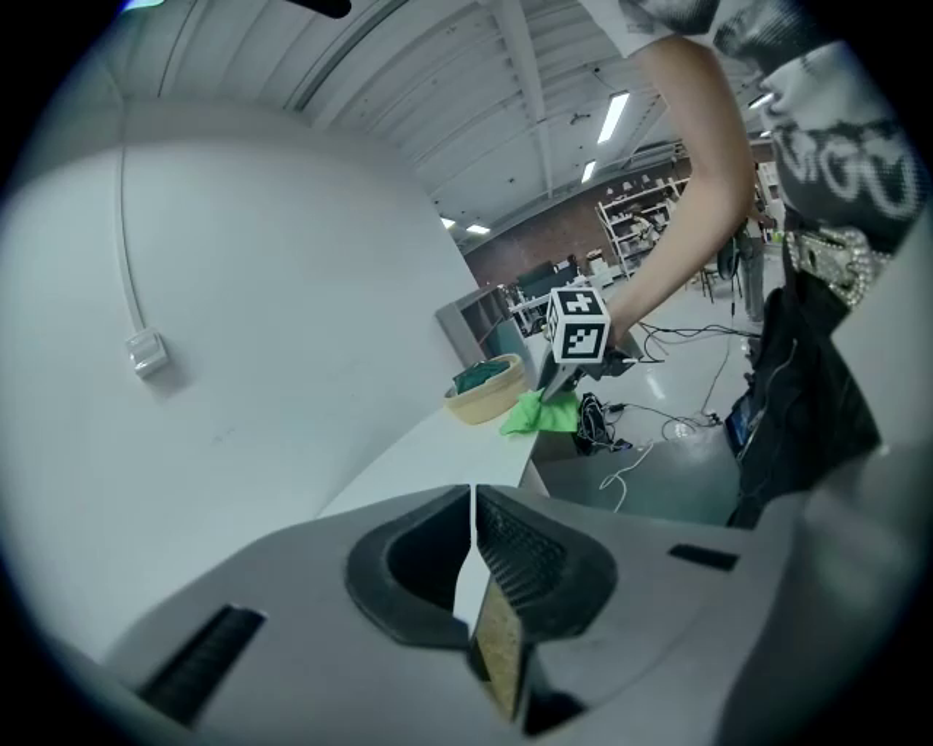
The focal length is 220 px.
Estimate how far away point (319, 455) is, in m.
0.528
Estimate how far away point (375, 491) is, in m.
0.463
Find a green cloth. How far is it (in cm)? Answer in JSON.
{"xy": [529, 415], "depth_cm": 38.0}
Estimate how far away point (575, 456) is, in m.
1.241
